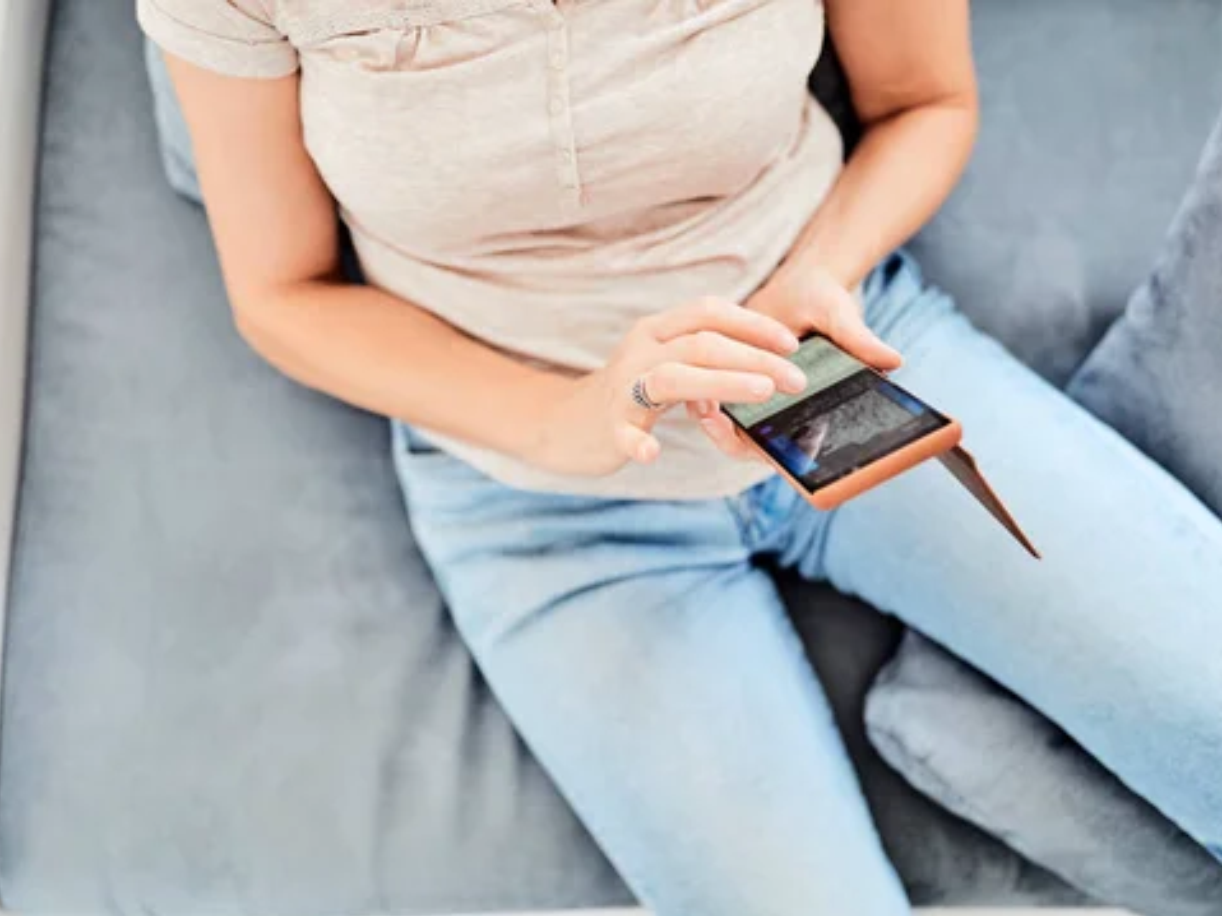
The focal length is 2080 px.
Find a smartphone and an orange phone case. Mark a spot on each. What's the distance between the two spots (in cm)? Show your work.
Smartphone: pixel (843, 427), depth ~ 110.3 cm
Orange phone case: pixel (904, 463), depth ~ 108.0 cm
Gap in the image plane ~ 3.5 cm
Depth gap = 110.3 - 108.0 = 2.3 cm
Straight-line distance = sqrt(gap in the image plane**2 + depth gap**2) = sqrt(3.5**2 + 2.3**2) = 4.2 cm
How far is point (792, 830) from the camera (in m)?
1.267
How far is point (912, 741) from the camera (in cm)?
134.5
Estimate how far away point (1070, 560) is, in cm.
128.7
